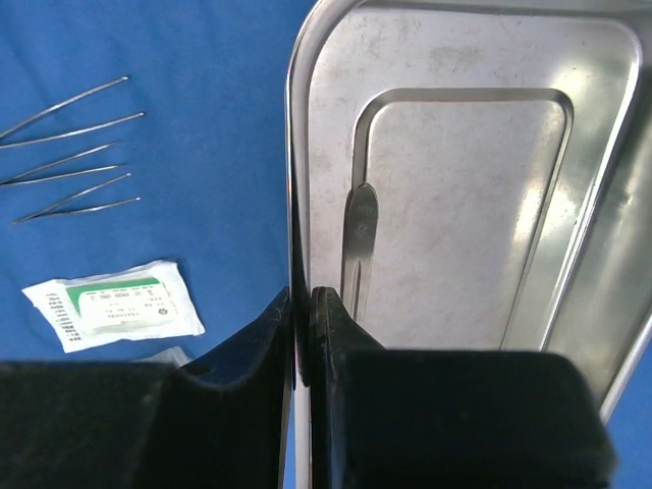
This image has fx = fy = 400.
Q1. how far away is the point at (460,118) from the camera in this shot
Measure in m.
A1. ~0.132 meters

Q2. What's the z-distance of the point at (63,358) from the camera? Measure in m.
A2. ~0.313 meters

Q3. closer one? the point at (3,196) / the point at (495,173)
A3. the point at (495,173)

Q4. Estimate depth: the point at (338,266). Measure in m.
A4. ~0.164 meters

